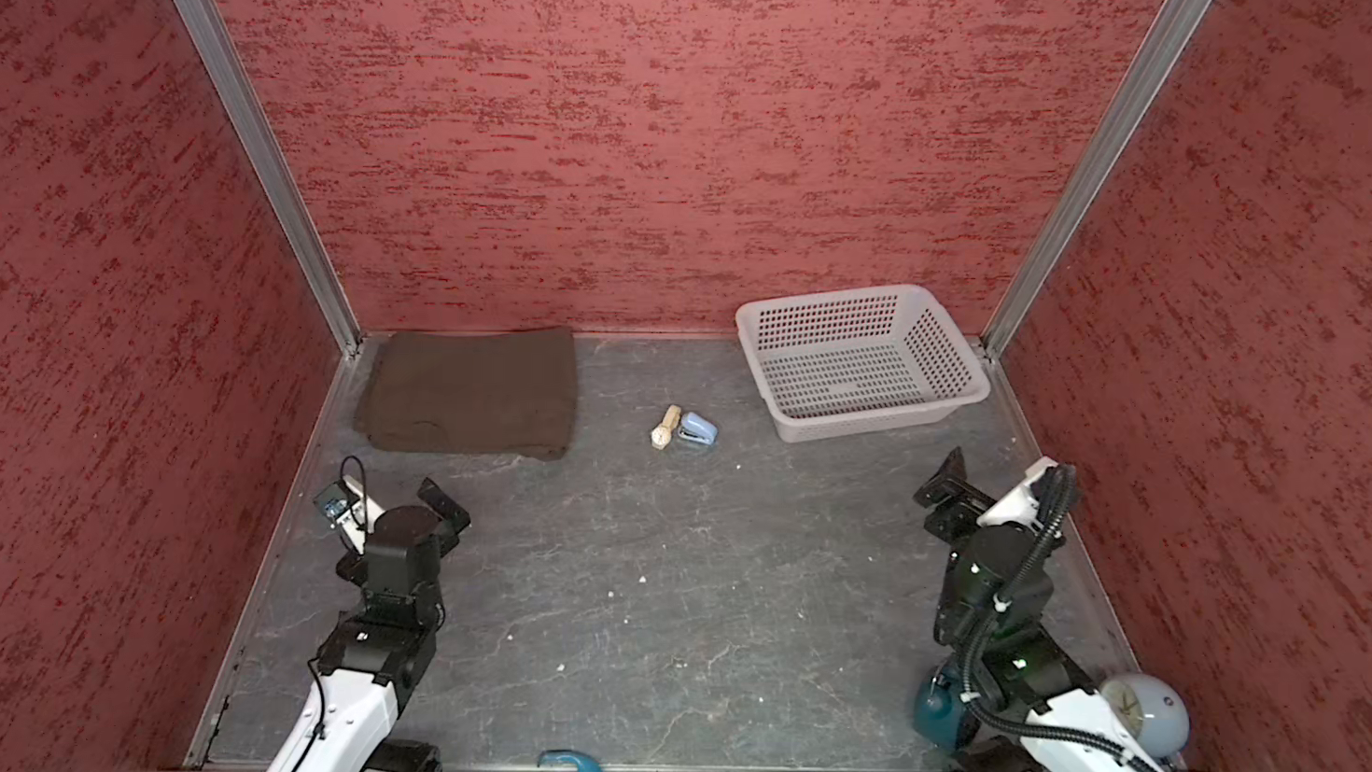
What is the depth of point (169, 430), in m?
0.801
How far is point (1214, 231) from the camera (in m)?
0.799
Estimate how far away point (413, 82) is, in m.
0.911
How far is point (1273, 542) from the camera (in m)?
0.725
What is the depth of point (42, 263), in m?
0.631
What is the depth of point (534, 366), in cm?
118.6
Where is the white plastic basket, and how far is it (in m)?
(893, 350), 1.214 m
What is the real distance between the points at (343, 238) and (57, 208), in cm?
47.8
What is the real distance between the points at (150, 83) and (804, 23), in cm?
77.6
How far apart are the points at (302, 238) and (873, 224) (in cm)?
91.3
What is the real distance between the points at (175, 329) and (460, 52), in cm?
49.3
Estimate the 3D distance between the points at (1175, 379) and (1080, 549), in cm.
30.8
